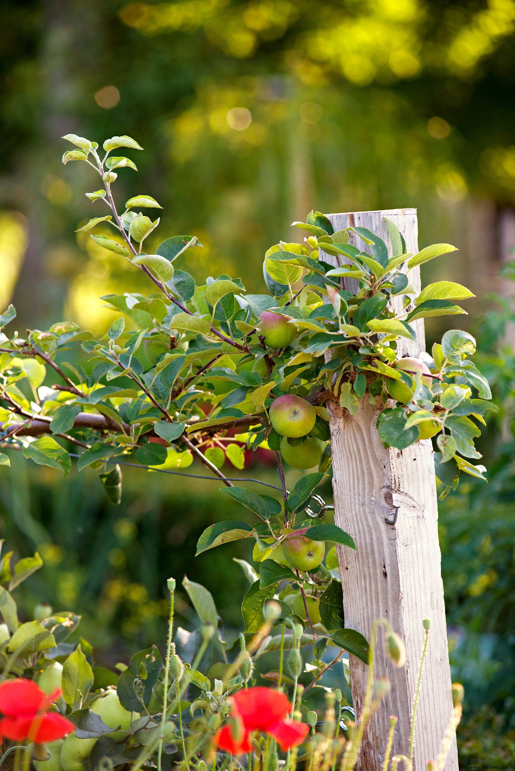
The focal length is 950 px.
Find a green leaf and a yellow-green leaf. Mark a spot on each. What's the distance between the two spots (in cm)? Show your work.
Green leaf: at (76, 677), depth ≈ 127.6 cm
Yellow-green leaf: at (444, 292), depth ≈ 117.4 cm
Difference across the image ≈ 69.8 cm
Depth difference = 127.6 - 117.4 = 10.2 cm
Straight-line distance = sqrt(difference across the image^2 + depth difference^2) = sqrt(69.8^2 + 10.2^2) = 70.5 cm
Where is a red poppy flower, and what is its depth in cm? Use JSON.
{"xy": [260, 719], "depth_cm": 88.9}
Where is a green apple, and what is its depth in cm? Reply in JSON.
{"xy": [114, 714], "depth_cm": 133.0}
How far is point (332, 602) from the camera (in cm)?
127.2
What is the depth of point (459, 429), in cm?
114.2
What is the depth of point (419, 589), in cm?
119.4
